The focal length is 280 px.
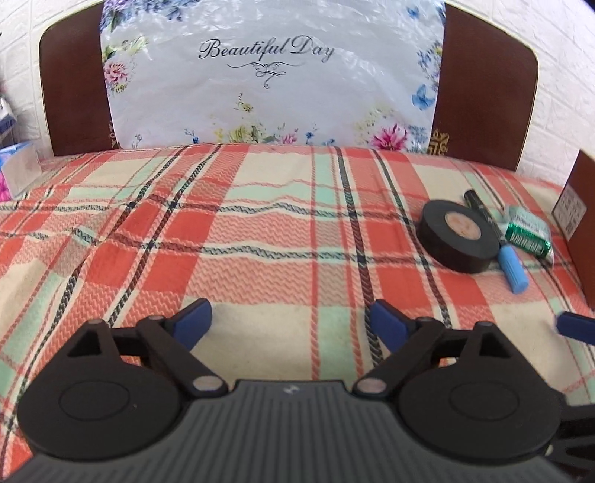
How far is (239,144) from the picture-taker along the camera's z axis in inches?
13.33

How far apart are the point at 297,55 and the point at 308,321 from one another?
1.005 feet

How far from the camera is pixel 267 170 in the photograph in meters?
0.27

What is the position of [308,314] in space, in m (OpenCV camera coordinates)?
(0.010, 0.041, 0.147)

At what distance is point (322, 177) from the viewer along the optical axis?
0.26 metres

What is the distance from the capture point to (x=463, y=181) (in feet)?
0.94

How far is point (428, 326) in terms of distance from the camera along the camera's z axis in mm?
86

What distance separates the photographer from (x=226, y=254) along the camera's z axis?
17.9 centimetres

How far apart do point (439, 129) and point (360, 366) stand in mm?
363

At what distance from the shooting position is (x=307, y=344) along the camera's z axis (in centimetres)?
13.3

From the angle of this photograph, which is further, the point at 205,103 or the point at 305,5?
the point at 205,103

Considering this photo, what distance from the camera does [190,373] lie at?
0.06 metres

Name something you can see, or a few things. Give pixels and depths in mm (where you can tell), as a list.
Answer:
- blue cap (513, 271): 167 mm
- brown headboard (74, 93): 291 mm
- blue tissue pack (19, 167)
- black tape roll (459, 236): 184 mm
- brown box (580, 223)
- green wrapped packet (528, 232)

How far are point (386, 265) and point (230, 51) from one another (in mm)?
304

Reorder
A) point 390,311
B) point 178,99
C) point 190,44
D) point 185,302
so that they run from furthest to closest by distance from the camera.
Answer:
1. point 178,99
2. point 190,44
3. point 185,302
4. point 390,311

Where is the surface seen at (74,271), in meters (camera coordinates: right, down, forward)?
(-0.154, 0.023, 0.154)

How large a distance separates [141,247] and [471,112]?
44.8cm

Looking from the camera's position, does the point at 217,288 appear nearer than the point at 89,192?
Yes
